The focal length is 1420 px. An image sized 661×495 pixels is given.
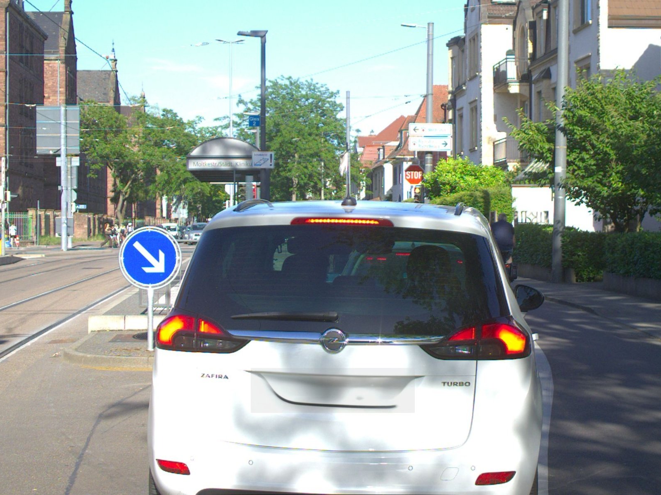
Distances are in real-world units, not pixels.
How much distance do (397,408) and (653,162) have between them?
24.9 metres

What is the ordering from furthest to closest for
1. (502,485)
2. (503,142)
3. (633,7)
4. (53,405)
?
(503,142) → (633,7) → (53,405) → (502,485)

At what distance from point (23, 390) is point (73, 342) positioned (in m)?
5.00

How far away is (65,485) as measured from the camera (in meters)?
8.21

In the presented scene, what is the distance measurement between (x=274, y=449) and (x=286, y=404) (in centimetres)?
20

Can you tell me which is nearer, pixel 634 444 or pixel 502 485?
pixel 502 485

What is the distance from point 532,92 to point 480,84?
7554 mm

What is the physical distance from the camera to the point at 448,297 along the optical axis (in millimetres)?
6022

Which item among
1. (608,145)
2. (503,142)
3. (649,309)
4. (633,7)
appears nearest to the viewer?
(649,309)

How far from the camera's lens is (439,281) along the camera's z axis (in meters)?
5.97

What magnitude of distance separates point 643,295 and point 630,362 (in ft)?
41.0

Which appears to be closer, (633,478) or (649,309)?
(633,478)

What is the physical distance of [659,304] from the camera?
25.8m

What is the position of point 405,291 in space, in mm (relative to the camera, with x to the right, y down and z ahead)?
(318, 185, 5973)

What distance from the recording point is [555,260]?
36910 mm

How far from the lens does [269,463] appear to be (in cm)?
596

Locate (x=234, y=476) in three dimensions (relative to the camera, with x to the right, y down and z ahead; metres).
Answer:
(-0.40, 0.96, 5.95)

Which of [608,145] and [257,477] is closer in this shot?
[257,477]

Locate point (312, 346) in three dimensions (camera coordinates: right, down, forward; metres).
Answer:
(-0.08, 0.41, 5.97)

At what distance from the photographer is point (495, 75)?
67.0 m

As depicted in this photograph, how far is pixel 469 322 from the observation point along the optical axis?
598 centimetres

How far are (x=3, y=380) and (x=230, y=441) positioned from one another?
26.3 ft

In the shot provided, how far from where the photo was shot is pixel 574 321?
74.9ft
